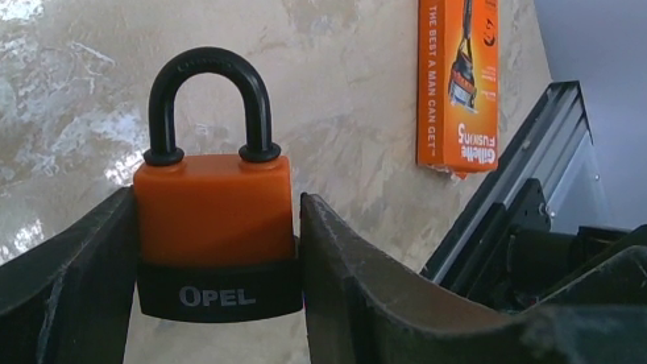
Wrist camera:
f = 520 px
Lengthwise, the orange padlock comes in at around 2.8in.
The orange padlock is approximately 1.6in in width.
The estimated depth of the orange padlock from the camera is 5.2in.
